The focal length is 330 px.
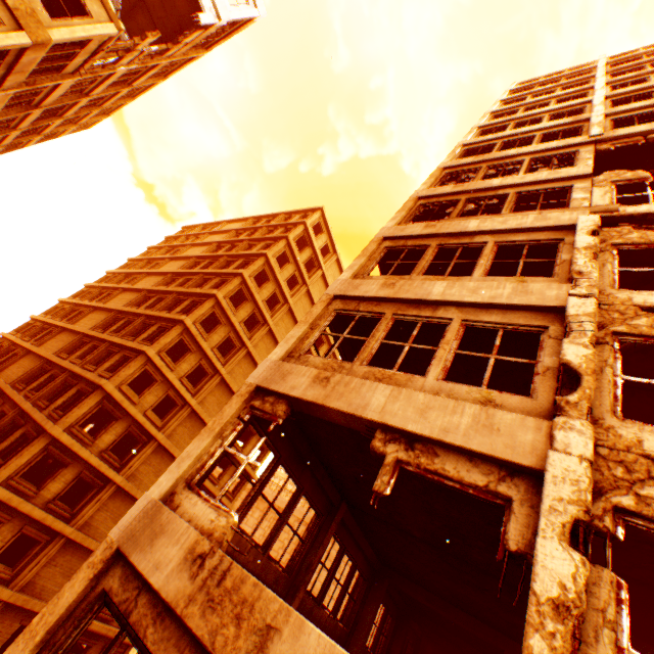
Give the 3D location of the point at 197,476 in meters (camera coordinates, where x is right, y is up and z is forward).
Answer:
(-2.06, -2.39, 5.21)

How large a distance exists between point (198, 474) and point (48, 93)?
22.5m

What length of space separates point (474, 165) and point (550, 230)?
21.9 ft

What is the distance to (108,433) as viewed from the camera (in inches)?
757

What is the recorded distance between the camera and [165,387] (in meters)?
21.7

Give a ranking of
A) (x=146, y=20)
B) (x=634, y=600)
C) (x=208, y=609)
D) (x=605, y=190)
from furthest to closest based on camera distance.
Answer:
1. (x=146, y=20)
2. (x=634, y=600)
3. (x=605, y=190)
4. (x=208, y=609)

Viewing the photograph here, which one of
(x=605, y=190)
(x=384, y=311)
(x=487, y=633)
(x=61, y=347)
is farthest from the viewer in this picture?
(x=61, y=347)

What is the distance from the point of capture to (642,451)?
3.53 metres

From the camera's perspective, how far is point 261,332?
91.2ft

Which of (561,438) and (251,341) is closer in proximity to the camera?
(561,438)

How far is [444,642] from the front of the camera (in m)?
16.0

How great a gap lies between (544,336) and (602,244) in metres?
2.95

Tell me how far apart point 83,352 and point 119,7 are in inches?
803

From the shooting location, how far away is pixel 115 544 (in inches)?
178

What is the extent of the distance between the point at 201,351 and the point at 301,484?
59.3ft

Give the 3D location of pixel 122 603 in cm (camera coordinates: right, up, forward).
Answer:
(-250, -337, 399)

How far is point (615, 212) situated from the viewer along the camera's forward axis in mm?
7156

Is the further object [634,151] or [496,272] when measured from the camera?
[634,151]

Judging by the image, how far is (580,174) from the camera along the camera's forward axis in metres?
8.88

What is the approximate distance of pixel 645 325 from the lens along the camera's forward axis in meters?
4.74

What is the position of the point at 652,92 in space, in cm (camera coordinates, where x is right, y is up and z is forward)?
(1285, 926, 1291)

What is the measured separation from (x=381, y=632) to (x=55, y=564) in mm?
17519

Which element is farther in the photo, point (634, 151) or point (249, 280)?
point (249, 280)
